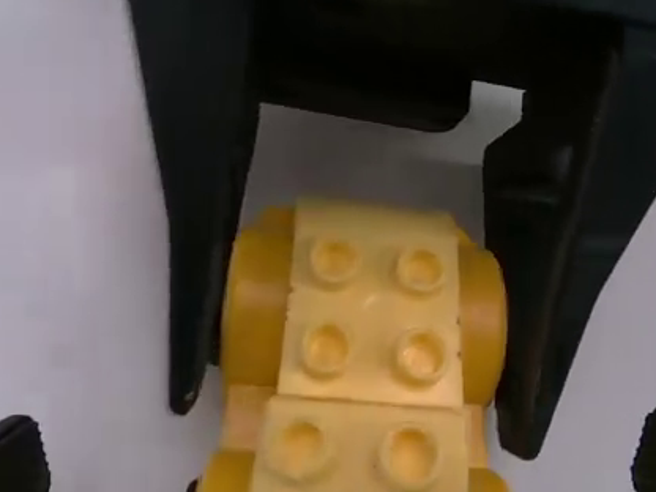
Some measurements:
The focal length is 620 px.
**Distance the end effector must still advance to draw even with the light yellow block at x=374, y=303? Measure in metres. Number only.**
0.024

